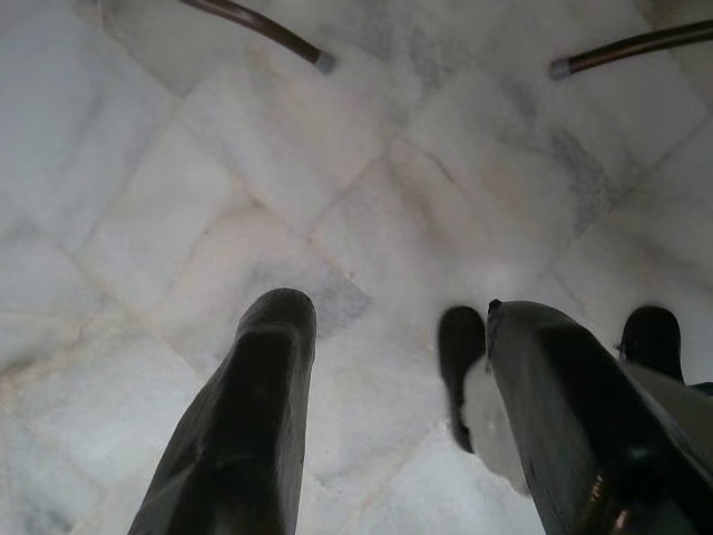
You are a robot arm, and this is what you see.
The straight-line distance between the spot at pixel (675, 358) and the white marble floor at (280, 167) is 61.5 centimeters.
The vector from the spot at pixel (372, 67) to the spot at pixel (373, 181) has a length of 16.9 centimeters.
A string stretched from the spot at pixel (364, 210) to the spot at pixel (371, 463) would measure 37.1 centimeters.
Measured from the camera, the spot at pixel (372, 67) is 66.4 centimeters away.
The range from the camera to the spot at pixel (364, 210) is 66.4 centimeters.
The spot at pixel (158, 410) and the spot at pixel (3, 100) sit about 56.4 centimeters from each other.
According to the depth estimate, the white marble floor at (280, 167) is 67.4 centimeters from the camera.
